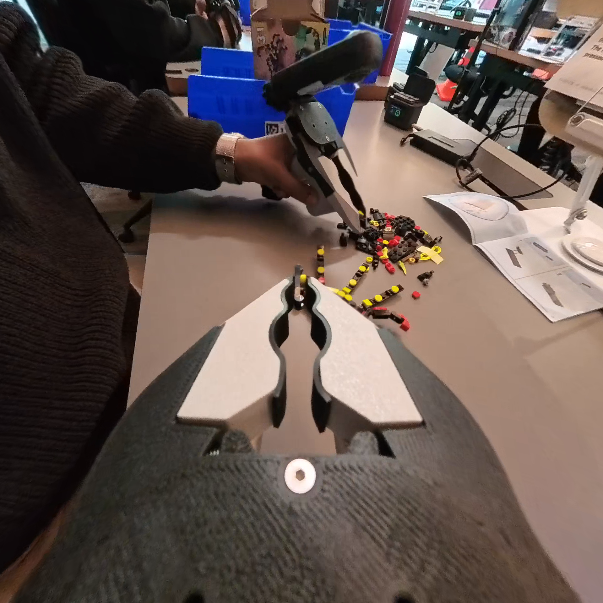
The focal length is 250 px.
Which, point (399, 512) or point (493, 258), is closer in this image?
point (399, 512)

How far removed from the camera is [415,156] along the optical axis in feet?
1.742

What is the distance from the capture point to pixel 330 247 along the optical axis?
33.4 cm

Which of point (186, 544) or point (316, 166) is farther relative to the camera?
point (316, 166)

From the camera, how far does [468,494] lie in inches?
2.00

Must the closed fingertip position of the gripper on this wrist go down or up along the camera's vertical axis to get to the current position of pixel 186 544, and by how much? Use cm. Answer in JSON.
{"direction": "down", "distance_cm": 5.4}

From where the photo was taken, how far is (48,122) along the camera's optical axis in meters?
0.265

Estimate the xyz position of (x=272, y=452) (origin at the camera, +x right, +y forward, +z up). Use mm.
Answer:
(-22, 188, -112)

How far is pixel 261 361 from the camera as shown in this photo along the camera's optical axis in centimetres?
8.0

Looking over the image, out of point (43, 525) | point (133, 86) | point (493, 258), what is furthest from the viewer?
point (133, 86)

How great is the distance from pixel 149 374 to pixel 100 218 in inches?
8.05

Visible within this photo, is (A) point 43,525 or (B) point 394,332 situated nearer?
(A) point 43,525

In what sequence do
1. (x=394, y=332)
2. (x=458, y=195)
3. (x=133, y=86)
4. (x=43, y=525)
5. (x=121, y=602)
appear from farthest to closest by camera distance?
(x=133, y=86)
(x=458, y=195)
(x=394, y=332)
(x=43, y=525)
(x=121, y=602)

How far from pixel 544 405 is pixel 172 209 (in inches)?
18.66

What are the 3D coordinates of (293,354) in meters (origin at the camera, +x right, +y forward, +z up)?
(-0.008, 0.237, -0.050)

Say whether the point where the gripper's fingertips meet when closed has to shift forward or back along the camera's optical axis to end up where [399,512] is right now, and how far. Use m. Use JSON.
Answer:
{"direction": "back", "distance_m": 0.107}

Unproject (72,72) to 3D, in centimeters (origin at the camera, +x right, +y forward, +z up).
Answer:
(-24.2, 26.8, 24.3)

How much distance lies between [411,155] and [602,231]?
341mm

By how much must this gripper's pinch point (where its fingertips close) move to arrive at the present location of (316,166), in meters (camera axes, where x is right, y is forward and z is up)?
(0.017, 0.127, 0.135)

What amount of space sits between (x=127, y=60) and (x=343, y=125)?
0.717m

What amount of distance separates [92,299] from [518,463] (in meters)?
0.374

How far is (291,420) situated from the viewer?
203 millimetres

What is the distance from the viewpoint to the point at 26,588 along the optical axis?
0.133 ft

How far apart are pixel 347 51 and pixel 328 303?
0.253 metres

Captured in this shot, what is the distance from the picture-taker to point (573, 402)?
23.2 centimetres

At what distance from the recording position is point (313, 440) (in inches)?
7.69

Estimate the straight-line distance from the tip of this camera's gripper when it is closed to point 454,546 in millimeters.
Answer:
126
